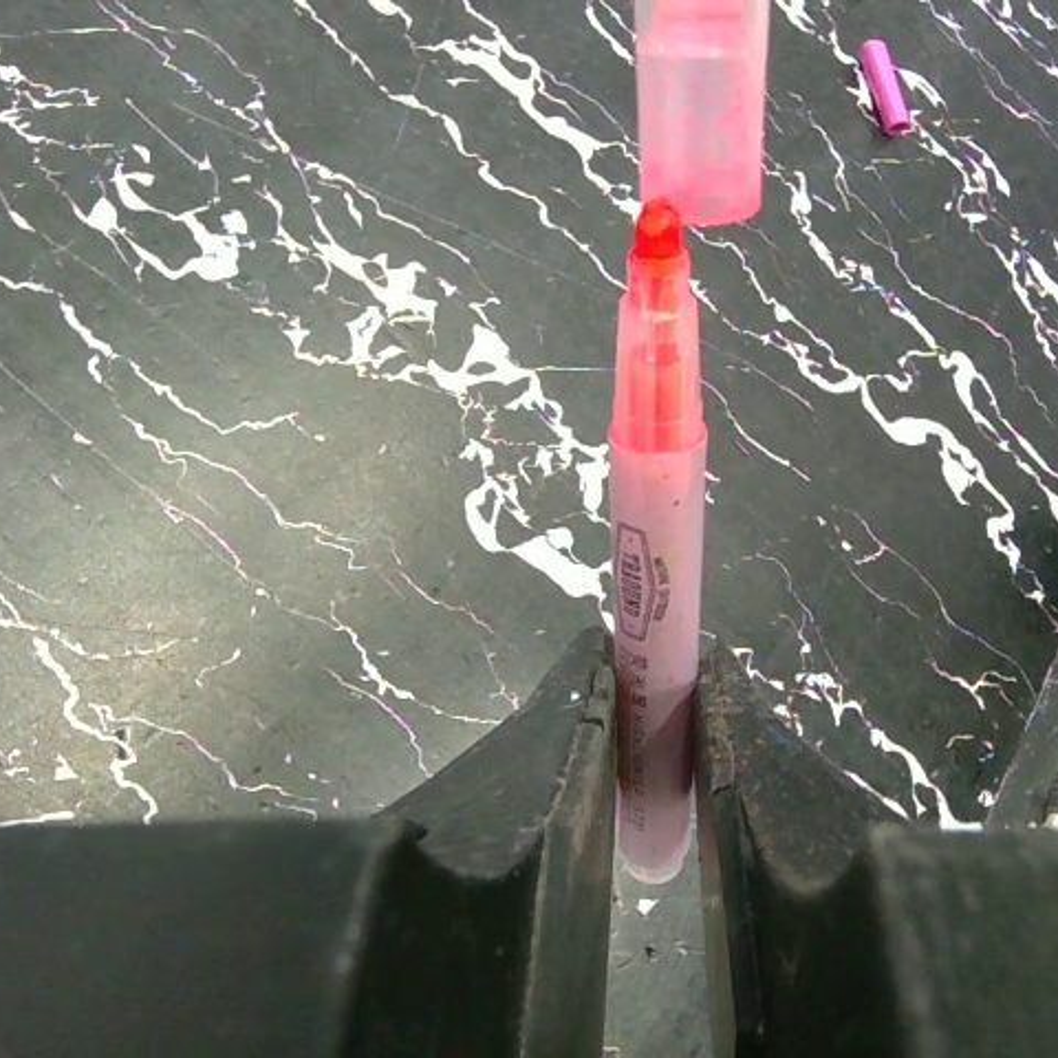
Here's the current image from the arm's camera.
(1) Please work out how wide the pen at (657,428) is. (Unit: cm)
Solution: 1.0 centimetres.
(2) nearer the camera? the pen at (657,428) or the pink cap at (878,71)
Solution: The pen.
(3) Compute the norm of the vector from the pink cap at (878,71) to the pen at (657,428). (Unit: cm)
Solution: 39.3 centimetres.
